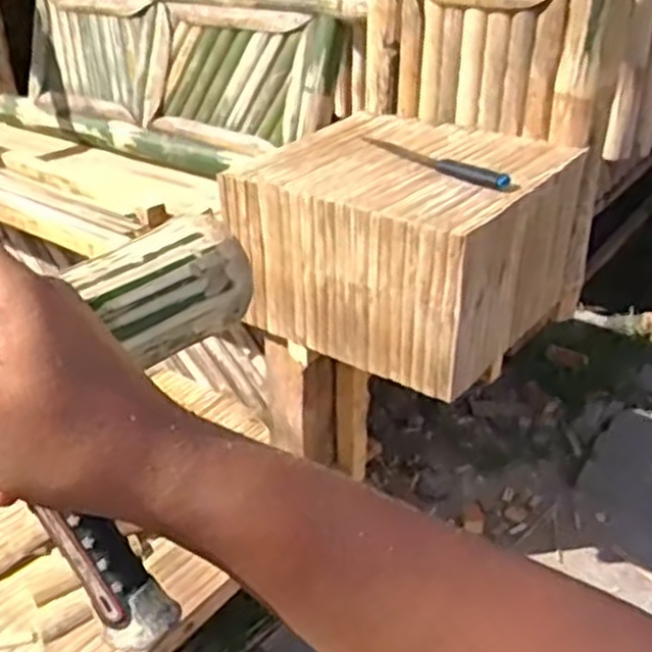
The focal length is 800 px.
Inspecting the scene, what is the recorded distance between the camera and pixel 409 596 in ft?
0.940

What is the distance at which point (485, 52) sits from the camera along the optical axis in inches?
59.90

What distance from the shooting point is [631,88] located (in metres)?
2.115

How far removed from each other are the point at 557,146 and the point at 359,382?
610mm

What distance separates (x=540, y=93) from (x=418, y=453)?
125.7cm

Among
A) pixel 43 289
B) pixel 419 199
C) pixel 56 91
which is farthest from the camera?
pixel 56 91

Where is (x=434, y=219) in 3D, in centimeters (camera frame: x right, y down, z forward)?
(16.0, -16.1, 123.4)

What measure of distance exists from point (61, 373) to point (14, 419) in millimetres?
20

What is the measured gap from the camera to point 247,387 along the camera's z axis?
1998mm

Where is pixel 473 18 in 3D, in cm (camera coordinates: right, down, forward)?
(26.6, -56.3, 150.0)

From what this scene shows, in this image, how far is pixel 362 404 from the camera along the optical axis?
1.769 meters

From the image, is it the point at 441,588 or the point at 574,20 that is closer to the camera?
the point at 441,588

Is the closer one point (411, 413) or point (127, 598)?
point (127, 598)

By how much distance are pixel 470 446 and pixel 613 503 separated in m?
0.429

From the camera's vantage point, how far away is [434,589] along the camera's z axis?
0.962 ft

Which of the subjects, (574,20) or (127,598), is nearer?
(127,598)

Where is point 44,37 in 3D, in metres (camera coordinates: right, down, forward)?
(-0.860, -0.878, 2.381)

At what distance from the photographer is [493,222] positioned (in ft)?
4.128

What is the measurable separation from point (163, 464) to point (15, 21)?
261.4 cm

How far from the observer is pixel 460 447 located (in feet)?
7.518

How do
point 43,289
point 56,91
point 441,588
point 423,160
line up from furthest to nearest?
point 56,91 → point 423,160 → point 441,588 → point 43,289

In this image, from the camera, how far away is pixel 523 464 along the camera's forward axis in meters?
2.252

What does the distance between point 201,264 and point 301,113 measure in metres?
1.393
